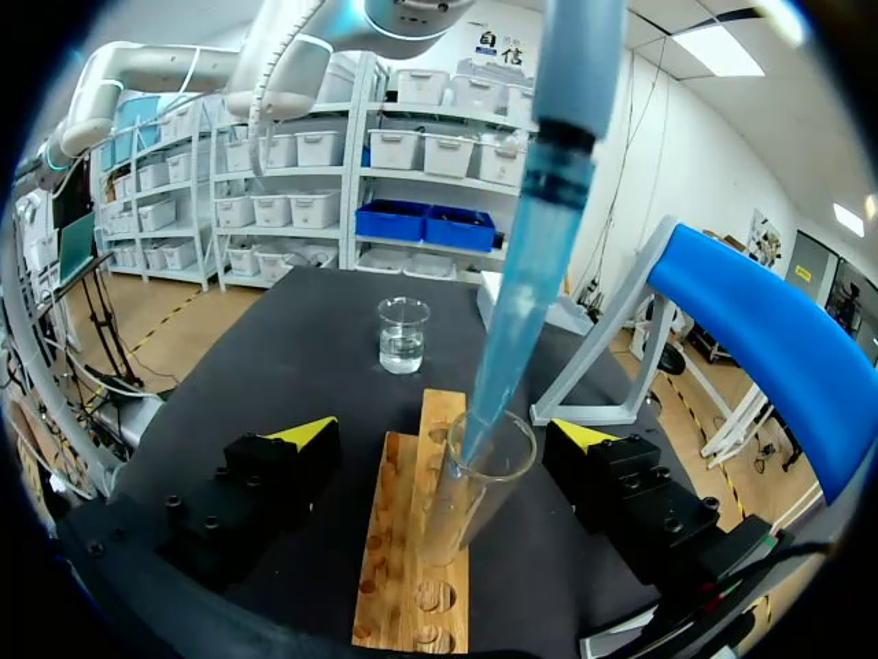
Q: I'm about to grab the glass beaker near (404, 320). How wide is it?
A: 52 millimeters
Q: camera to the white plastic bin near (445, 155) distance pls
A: 1410 millimeters
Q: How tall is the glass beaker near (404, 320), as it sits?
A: 81 millimeters
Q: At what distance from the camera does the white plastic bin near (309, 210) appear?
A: 1627 millimeters
